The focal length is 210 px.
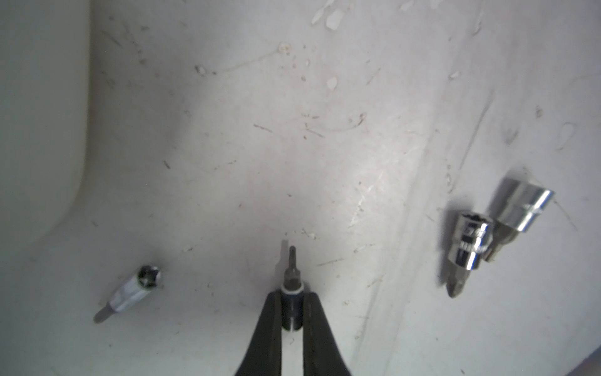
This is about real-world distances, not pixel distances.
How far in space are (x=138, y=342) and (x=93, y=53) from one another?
0.116m

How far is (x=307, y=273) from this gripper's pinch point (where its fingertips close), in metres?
0.014

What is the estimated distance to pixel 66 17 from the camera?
54 mm

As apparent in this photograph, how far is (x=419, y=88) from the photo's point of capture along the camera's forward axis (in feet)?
0.255

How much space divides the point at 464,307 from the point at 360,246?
64 mm

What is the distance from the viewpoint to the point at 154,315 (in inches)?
3.84

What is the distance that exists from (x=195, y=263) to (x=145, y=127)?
0.179 feet

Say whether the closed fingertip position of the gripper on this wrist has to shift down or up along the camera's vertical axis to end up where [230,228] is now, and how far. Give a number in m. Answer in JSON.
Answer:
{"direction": "up", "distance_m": 0.033}

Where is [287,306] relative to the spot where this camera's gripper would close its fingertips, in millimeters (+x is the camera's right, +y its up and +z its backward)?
(-4, 2, 6)

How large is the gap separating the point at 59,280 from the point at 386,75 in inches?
6.10

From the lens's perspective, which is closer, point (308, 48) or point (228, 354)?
point (308, 48)

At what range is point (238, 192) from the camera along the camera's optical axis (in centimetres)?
8.5

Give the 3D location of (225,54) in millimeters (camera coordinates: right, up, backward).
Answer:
(-24, 42, -72)

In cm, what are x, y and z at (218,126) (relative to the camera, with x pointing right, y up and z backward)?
(-2.9, 2.0, -7.8)

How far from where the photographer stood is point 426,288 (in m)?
0.100

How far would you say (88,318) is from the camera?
0.096 m

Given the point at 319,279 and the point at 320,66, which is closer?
the point at 320,66

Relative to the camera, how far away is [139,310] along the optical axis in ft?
0.317

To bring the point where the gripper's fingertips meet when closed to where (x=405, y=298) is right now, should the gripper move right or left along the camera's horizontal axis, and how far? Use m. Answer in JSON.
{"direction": "right", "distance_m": 0.053}

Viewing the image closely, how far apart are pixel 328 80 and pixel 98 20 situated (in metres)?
0.077

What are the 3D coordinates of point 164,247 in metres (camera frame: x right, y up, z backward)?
(-0.055, -0.024, -0.089)

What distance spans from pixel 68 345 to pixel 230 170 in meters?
0.113

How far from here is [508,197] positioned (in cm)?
9.0

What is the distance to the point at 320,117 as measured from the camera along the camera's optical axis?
0.079 metres
